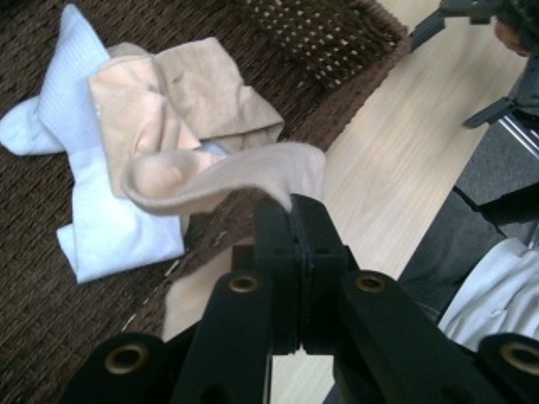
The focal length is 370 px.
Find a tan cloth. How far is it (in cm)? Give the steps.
Location: (181, 79)
Endpoints: (101, 127), (239, 78)
Apparent span = sqrt((239 - 101)**2 + (127 - 78)**2) = 146 px
True span ~ 11.7 cm
Depth = focal length * true span / apparent span = 370 * 11.7 / 146 = 29.7 cm
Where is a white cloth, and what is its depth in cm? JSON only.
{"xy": [529, 293], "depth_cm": 41.9}
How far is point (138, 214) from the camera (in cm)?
28.2
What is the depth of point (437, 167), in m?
0.398
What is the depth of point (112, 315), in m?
0.285
